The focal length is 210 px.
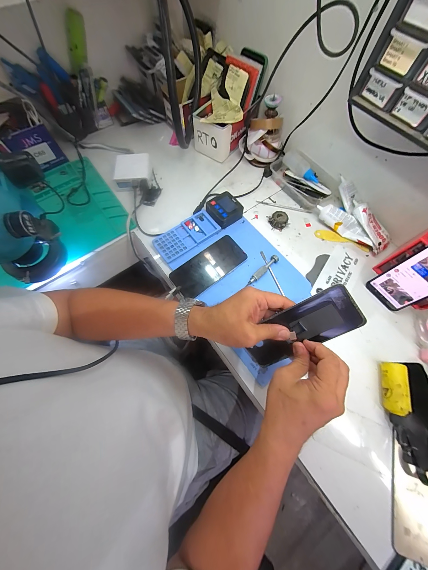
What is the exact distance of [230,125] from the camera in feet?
1.659

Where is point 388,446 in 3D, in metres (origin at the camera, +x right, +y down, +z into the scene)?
(0.286, 0.266, 0.340)

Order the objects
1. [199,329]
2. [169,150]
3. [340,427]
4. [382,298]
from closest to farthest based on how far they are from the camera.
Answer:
[199,329] → [340,427] → [382,298] → [169,150]

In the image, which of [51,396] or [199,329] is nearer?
[51,396]

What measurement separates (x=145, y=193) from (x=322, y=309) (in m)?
0.503

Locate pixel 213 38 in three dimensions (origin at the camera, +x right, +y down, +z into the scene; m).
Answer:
(0.000, -0.664, 0.557)

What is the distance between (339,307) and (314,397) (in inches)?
4.58

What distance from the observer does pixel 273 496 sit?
24.8 cm

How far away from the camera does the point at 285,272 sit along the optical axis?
456mm

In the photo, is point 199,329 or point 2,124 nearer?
point 199,329

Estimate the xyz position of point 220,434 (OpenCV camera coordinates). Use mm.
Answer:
(14, 334, 464)

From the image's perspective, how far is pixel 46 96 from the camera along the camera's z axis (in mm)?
554

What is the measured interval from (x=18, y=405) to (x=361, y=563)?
1349 mm

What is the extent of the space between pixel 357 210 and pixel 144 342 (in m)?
0.616

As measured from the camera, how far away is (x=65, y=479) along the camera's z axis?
166mm

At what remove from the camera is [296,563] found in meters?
0.806

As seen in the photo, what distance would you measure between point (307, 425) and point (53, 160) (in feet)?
2.620

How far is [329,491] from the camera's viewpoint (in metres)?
0.320

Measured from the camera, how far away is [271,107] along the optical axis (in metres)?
0.487

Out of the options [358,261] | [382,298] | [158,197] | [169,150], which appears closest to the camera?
[382,298]

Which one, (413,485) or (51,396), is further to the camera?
(413,485)

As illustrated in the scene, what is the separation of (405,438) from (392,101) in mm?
516

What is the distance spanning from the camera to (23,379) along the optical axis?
201 millimetres
